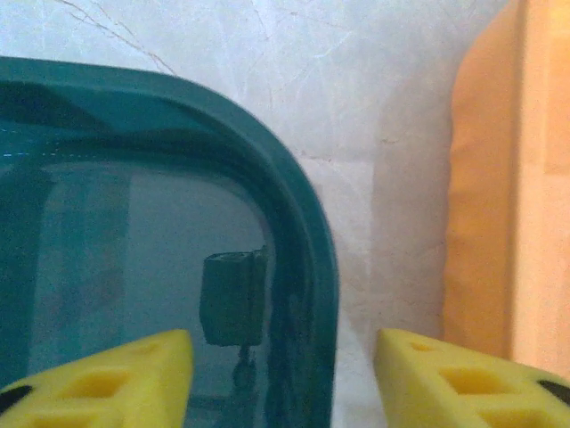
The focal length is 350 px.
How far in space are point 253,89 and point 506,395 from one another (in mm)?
124

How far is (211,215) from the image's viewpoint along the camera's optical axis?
0.137 m

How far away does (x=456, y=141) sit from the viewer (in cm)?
13.3

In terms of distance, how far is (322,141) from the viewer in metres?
0.139

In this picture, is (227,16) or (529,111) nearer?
(529,111)

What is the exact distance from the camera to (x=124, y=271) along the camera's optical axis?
5.42 inches

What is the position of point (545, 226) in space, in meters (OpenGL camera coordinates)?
(0.103, -0.004, -0.134)

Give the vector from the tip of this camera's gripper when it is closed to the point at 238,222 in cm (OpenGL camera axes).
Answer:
(-1.7, 3.2, -4.5)

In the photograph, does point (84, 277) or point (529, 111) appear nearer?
point (529, 111)

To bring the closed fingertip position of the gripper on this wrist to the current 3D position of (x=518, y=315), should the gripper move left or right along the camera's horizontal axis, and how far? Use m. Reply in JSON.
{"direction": "right", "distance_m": 0.061}

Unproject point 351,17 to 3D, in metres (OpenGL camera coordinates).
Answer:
(0.029, 0.079, -0.139)

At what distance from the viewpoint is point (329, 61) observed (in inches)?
5.48

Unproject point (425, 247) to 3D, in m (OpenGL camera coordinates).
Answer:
(0.058, -0.013, -0.140)

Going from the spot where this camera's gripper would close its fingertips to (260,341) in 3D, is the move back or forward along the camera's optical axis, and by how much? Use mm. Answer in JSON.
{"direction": "forward", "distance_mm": 44}

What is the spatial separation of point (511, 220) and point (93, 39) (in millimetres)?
162

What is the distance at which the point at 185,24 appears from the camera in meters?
0.139

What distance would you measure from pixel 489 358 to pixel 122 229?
4.98 inches

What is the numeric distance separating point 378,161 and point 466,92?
0.130ft

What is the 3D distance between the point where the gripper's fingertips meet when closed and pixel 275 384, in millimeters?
54

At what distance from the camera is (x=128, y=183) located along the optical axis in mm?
137

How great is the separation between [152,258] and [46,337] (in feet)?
0.176

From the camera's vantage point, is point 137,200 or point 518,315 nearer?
point 518,315

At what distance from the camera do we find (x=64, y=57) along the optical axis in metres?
0.140

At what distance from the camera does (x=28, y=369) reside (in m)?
0.137

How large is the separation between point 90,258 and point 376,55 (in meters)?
0.140
